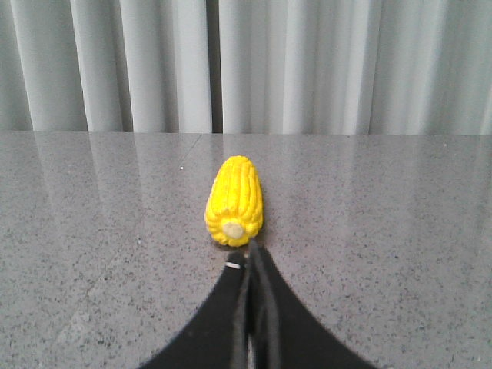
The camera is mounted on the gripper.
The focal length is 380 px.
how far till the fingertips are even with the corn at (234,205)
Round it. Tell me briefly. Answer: 19 centimetres from the fingertips.
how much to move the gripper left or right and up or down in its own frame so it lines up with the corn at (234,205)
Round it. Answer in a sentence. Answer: It's 1 centimetre left and 6 centimetres down.
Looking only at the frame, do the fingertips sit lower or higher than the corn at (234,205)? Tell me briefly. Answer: In the frame, the fingertips appear lower than the corn at (234,205).
